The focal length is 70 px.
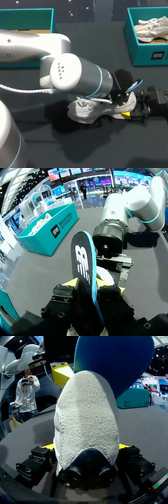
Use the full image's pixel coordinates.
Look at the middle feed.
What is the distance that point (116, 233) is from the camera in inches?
4.88

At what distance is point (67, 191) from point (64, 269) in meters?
6.25

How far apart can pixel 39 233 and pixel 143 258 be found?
1.394ft

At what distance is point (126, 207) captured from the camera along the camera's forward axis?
0.578 ft

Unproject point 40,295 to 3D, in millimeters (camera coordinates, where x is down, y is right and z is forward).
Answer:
(173, -177, 221)

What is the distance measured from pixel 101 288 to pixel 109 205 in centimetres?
24.7

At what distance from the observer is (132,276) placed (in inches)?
7.58

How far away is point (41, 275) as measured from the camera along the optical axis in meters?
0.28

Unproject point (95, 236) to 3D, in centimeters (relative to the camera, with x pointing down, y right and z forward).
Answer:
(-3.0, 2.2, 13.7)

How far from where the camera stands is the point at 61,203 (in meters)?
3.92

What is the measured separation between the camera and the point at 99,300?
0.220 ft

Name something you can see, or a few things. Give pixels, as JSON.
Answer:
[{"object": "insole", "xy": [81, 259]}]

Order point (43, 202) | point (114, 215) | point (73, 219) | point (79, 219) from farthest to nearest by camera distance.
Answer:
point (43, 202)
point (79, 219)
point (73, 219)
point (114, 215)

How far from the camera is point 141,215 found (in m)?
0.15

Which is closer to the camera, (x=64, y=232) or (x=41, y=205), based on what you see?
(x=64, y=232)

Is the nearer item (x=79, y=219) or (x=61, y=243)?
(x=61, y=243)

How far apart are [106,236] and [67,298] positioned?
114 mm

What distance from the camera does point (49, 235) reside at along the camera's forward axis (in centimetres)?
31.2
